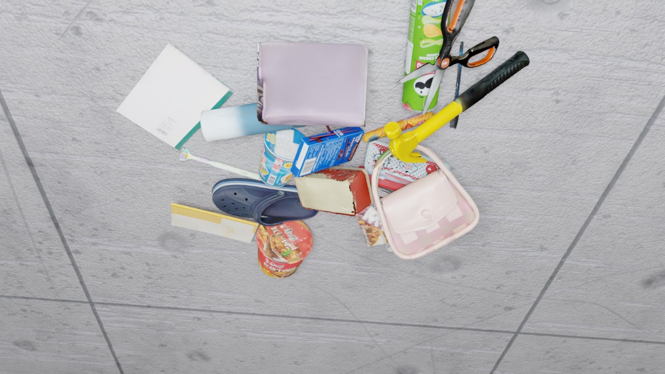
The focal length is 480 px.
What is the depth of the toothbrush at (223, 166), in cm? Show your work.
Edges: (180, 154), (258, 174)
True span across the line of sight ≈ 18.3 cm
Apparent span = √((258 - 180)² + (174 - 154)²) = 81 px
Distance from the camera = focal length · true span / apparent span = 480 · 18.3 / 81 = 108.4 cm
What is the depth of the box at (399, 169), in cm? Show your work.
Edges: (367, 146), (438, 169)
True span across the line of sight ≈ 16.2 cm
Apparent span = √((438 - 367)² + (169 - 146)²) = 75 px
Distance from the camera = focal length · true span / apparent span = 480 · 16.2 / 75 = 103.7 cm
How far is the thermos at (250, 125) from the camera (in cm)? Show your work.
Edges: (206, 140), (301, 125)
True span across the line of sight ≈ 19.3 cm
Apparent span = √((301 - 206)² + (140 - 125)²) = 96 px
Distance from the camera = focal length · true span / apparent span = 480 · 19.3 / 96 = 96.5 cm
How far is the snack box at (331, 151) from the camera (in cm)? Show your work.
Edges: (293, 160), (361, 138)
True span across the line of sight ≈ 14.6 cm
Apparent span = √((361 - 293)² + (160 - 138)²) = 71 px
Distance from the camera = focal length · true span / apparent span = 480 · 14.6 / 71 = 98.7 cm
